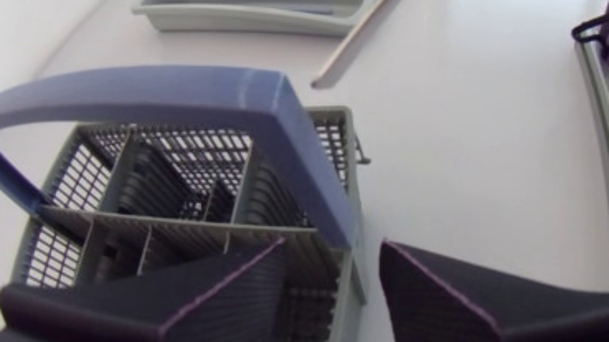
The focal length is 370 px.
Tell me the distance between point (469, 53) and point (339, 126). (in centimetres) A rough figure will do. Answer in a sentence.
I get 25 cm.
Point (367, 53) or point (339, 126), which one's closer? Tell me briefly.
point (339, 126)
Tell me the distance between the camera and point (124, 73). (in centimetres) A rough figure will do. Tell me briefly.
About 10 cm from the camera.
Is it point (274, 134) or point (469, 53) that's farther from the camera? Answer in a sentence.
Point (469, 53) is deeper.
